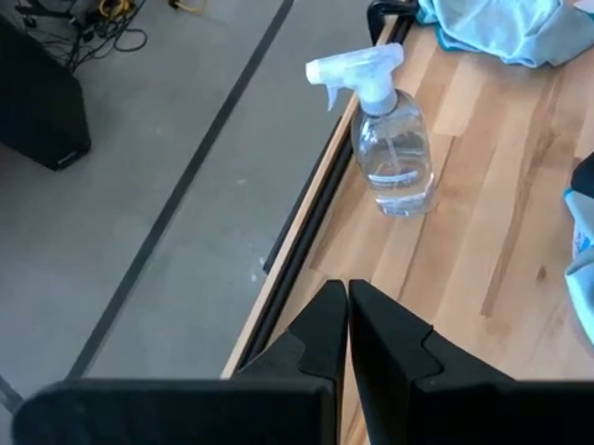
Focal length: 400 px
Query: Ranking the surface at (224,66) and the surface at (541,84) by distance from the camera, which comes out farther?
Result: The surface at (224,66)
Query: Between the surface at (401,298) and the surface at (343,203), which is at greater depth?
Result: The surface at (343,203)
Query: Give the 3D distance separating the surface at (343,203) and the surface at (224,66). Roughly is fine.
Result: About 1.79m
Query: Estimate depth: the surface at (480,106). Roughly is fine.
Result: About 0.54m
